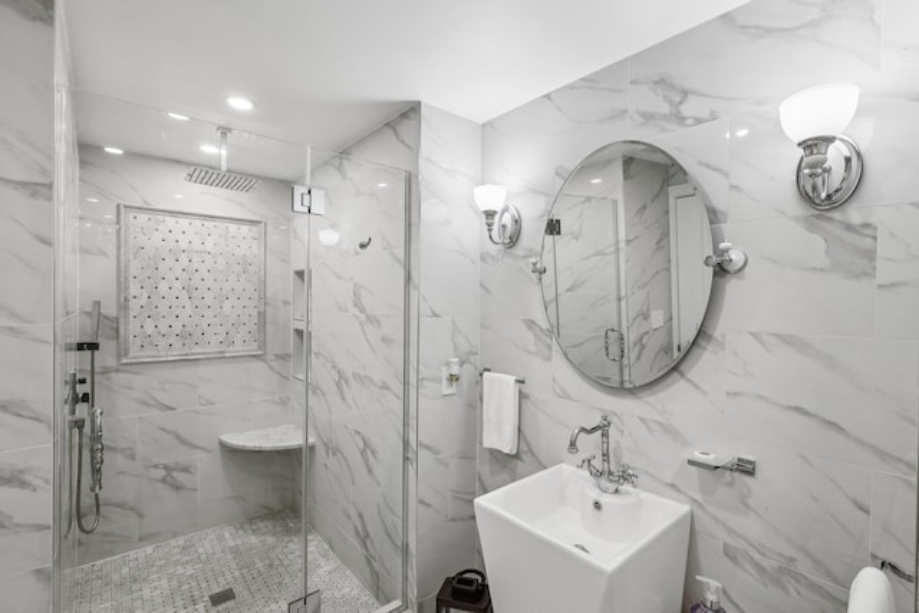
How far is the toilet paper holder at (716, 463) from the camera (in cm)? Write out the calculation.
Opposite edges: (686, 457), (756, 468)
True size ≈ 22.7 cm
Size in the image = √((756 − 686)² + (468 − 457)²) = 71 px
Focal length ≈ 440 px
Depth = focal length × true size ÷ size in the image = 440 × 22.7 ÷ 71 = 140.7 cm
